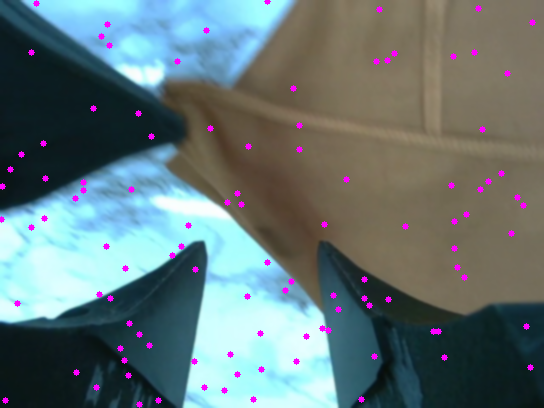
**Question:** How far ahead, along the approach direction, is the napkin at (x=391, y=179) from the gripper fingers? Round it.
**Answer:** Approx. 6 centimeters

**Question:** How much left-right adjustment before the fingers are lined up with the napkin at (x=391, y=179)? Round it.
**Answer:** Right 7 centimeters

